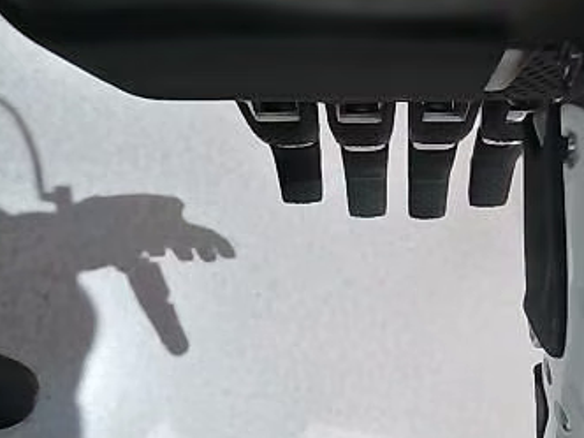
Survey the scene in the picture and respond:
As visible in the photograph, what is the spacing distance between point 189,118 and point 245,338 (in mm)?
253

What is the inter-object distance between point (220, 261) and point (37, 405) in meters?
0.220

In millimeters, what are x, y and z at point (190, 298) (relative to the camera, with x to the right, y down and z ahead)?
(-109, 89, 655)

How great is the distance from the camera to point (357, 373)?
717 millimetres

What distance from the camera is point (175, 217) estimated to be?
0.661m

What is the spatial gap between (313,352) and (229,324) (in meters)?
0.109

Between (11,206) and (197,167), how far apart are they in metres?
0.178

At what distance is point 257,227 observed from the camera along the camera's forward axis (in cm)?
69.0

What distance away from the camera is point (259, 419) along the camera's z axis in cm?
66.7

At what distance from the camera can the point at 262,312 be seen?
2.239 feet

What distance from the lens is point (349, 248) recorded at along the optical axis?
2.391ft

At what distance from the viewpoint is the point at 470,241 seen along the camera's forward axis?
0.802 m

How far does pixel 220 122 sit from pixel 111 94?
4.39 inches

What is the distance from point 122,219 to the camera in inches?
25.28

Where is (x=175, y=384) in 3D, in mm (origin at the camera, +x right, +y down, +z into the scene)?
(-124, 179, 640)

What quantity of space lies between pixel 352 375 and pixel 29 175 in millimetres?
412

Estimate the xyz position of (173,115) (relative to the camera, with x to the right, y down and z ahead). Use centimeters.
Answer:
(-12.7, -11.1, 67.2)

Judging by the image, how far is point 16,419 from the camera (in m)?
0.575
